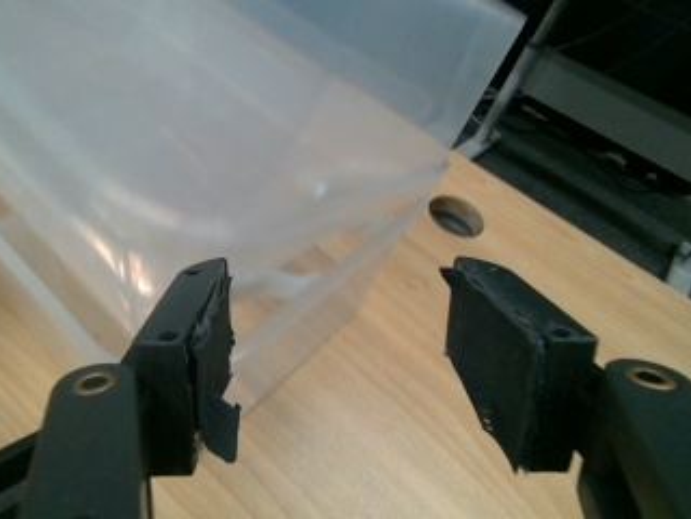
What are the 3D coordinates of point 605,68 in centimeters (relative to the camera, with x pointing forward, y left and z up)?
(162.1, -84.9, 62.8)

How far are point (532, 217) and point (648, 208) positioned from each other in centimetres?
162.8

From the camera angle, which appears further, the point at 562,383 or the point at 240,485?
the point at 240,485

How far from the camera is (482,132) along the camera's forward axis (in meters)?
1.672

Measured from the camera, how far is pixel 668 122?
4.633 ft

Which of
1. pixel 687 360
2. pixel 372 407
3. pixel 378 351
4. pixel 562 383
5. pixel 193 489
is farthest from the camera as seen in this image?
pixel 687 360

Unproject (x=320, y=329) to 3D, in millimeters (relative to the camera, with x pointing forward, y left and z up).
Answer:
(284, 16, -42)

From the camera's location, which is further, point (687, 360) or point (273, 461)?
point (687, 360)

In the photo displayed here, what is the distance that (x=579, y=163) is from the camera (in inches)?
73.23

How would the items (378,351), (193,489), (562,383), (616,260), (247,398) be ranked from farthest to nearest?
(616,260) → (378,351) → (247,398) → (193,489) → (562,383)

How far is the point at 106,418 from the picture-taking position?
57 mm

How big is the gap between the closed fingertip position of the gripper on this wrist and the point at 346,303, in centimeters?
19.2

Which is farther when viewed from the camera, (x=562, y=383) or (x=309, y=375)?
(x=309, y=375)

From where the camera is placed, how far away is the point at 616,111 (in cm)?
146.8

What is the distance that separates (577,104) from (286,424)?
1.575 metres

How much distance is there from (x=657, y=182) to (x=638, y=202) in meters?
0.130

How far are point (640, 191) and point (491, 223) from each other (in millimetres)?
1727

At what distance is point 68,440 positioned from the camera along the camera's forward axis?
0.177ft

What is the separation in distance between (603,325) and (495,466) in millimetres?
162

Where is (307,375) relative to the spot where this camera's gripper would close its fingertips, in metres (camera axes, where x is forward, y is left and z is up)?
(0.160, 0.021, -0.061)

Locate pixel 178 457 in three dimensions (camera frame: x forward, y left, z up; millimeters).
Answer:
(71, 26, -31)

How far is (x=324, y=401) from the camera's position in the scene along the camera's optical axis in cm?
26.5

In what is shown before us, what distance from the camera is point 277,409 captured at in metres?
0.253

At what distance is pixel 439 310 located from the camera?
334mm

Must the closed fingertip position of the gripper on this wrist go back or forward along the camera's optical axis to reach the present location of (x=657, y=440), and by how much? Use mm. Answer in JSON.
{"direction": "back", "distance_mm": 57}

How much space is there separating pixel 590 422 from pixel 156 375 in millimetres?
63

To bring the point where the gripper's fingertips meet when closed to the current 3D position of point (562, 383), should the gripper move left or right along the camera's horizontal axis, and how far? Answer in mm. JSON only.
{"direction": "right", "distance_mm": 33}
